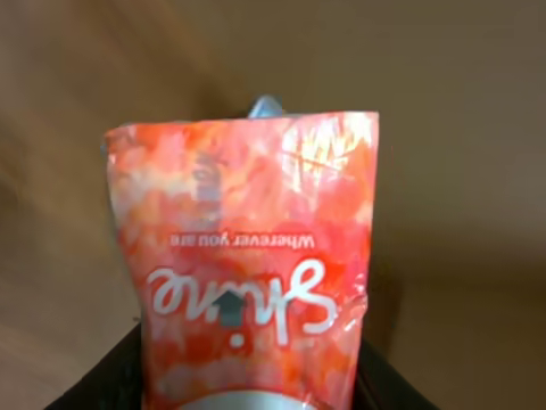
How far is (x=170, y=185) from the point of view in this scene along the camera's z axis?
6.7cm

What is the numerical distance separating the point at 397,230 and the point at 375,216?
0.068m

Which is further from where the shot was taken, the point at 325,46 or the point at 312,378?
the point at 325,46

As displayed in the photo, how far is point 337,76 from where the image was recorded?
60.0 centimetres

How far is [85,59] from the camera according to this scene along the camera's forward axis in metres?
0.464

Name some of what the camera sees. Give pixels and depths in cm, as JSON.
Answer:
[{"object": "orange-red pouch", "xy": [245, 262], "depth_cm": 6.6}]

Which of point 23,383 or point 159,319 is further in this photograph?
point 23,383

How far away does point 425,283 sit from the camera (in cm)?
110.5

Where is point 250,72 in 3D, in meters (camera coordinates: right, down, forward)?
(-0.040, -0.233, 0.648)

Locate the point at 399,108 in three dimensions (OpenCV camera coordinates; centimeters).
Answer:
(20.6, -15.7, 61.8)

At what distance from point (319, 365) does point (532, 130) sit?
64.7 centimetres

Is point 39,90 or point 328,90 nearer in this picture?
point 39,90

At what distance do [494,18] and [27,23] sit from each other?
55.7 centimetres

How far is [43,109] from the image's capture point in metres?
0.420

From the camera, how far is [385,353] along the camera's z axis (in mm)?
1007

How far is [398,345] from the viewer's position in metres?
1.064

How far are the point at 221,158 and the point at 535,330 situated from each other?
3.651 ft

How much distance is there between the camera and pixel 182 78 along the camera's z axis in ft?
1.902
